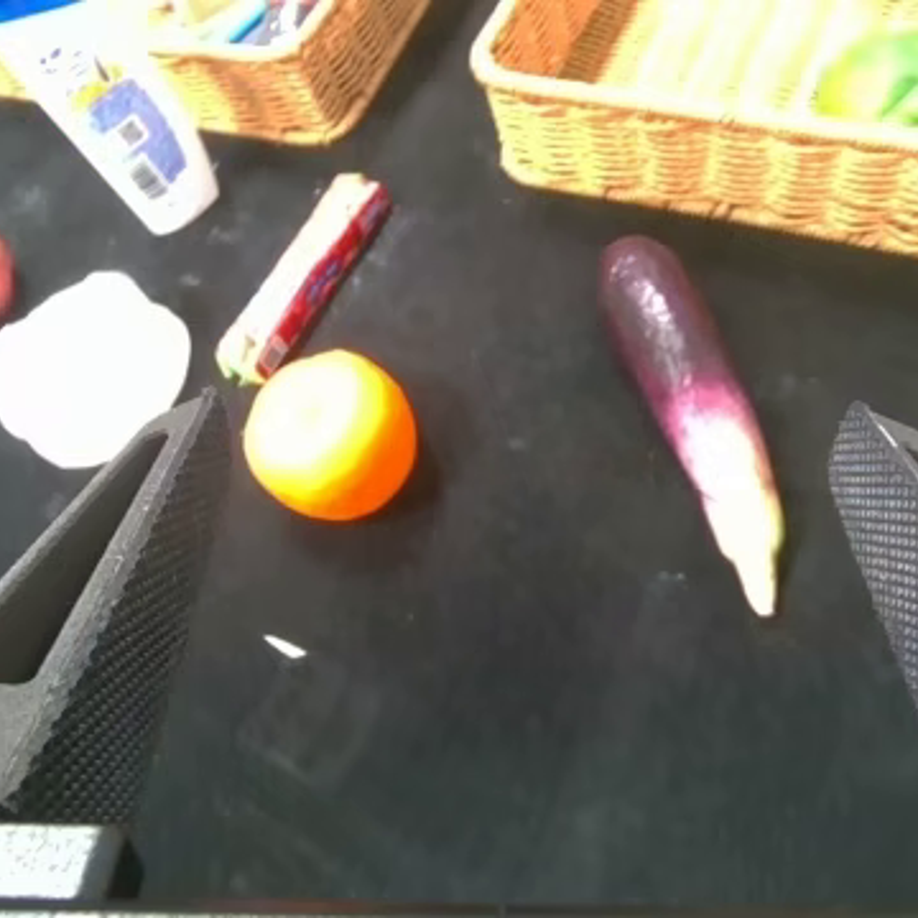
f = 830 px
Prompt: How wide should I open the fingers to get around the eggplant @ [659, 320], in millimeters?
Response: I'd say 34 millimeters.

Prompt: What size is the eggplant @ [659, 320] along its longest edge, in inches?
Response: I'd guess 6.0 inches.

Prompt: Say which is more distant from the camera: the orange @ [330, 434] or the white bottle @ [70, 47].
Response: That's the white bottle.

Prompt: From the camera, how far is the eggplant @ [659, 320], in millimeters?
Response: Around 341 millimeters.

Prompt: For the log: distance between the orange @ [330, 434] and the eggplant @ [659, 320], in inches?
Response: Roughly 5.7 inches.

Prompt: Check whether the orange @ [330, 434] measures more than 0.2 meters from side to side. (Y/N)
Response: N

